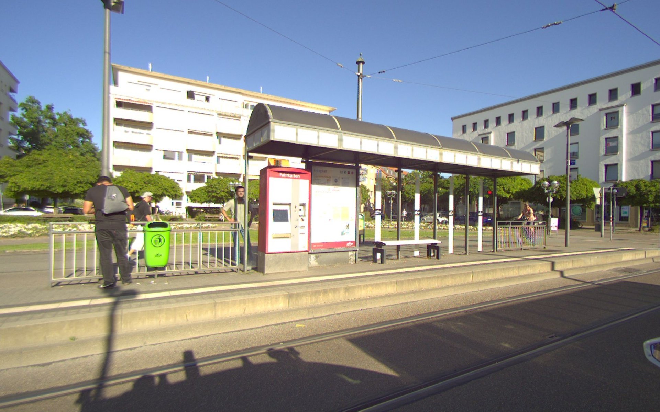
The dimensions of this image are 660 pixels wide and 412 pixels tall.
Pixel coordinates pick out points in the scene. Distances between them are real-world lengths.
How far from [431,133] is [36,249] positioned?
39.7 feet

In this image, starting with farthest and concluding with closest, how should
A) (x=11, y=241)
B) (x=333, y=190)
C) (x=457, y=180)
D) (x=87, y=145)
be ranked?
(x=87, y=145) > (x=457, y=180) > (x=11, y=241) > (x=333, y=190)

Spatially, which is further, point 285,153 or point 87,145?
point 87,145

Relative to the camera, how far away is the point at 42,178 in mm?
25406

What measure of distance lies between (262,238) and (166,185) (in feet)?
92.9

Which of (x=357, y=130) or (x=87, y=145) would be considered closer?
(x=357, y=130)

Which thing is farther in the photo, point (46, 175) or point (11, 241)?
point (46, 175)

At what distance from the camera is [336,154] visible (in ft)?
25.0

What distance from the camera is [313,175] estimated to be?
7.23 metres

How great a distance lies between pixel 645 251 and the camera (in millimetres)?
11539

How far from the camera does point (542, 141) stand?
1868 inches

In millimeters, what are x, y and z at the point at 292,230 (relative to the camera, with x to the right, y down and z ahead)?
(-764, 403, 6491)

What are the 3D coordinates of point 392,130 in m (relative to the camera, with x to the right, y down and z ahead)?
(1.22, -1.53, 6.91)

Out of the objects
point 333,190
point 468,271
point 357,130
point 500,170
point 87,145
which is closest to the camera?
point 357,130

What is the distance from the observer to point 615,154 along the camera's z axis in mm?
40181

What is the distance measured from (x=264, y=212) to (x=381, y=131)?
2705mm

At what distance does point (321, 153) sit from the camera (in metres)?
7.45

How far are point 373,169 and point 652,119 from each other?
45990 millimetres

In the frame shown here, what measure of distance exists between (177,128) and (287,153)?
148 ft

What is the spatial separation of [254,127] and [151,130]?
45302 millimetres

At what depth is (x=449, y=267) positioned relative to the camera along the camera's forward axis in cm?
683

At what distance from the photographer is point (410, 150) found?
6.96 metres

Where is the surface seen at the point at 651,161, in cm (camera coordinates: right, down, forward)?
(3585, -508, 3803)
